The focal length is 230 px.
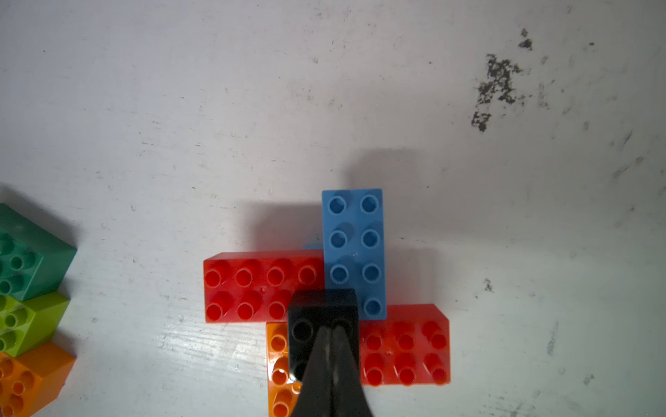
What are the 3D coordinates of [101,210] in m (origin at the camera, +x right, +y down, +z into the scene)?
(-0.159, 0.003, 0.162)

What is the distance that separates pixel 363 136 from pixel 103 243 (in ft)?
0.633

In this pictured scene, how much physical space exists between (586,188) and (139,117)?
0.996ft

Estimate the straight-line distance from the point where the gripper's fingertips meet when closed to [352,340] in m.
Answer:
0.009

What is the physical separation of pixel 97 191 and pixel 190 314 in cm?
10.3

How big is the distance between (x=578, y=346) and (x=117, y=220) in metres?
0.322

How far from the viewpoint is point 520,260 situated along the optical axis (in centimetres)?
15.5

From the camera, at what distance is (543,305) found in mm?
155

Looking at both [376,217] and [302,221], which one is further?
[302,221]

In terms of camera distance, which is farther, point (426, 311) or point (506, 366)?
point (506, 366)

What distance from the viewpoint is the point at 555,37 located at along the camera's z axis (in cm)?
15.3

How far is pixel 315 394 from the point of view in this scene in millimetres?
63

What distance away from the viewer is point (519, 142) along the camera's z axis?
15.4 cm

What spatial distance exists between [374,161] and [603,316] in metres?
0.179

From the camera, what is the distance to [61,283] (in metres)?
0.164

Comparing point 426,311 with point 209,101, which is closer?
point 426,311

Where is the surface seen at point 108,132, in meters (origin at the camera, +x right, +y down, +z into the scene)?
(-0.154, -0.047, 0.162)

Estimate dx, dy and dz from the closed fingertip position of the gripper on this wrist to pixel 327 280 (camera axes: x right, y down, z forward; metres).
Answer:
(-0.002, -0.015, 0.023)

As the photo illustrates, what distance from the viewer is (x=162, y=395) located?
0.536 feet

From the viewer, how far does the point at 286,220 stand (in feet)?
0.523

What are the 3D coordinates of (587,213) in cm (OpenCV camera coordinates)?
(16.9, 0.4, 15.4)

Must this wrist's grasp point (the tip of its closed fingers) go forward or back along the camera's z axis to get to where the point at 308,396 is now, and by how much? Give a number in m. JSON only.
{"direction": "back", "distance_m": 0.033}

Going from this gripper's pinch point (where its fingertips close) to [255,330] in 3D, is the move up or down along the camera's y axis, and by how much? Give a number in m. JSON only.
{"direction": "down", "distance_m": 0.029}

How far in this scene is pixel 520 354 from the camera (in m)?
0.156

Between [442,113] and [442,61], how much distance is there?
3.2cm
